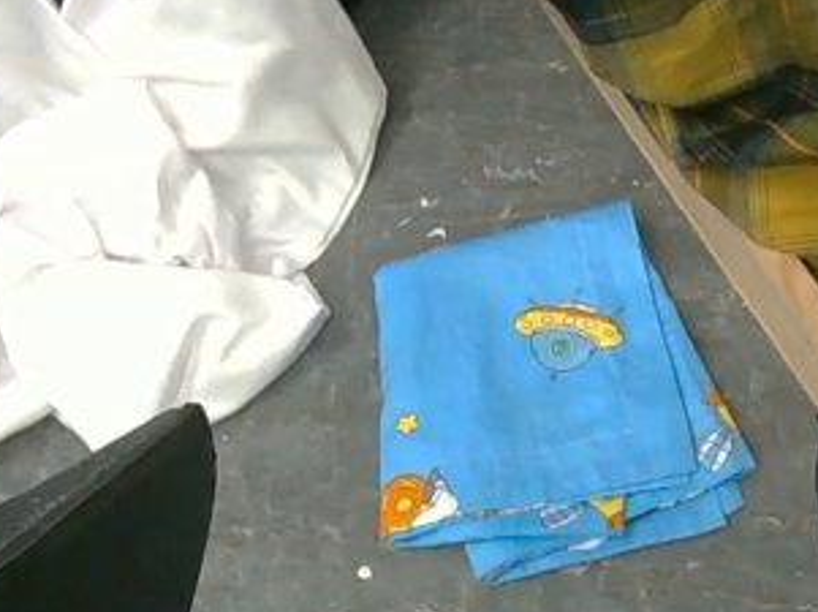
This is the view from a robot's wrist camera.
For a two-finger grasp, how wide is the blue cloth @ (553, 379) in cm? Return JSON. Answer: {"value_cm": 16.8}
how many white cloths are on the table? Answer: There is one crumpled white cloth.
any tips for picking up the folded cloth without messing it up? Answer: Grip all the layers together at a folded edge and lift slowly so it doesn't unfold.
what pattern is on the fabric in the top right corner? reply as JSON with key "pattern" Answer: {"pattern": "plaid"}
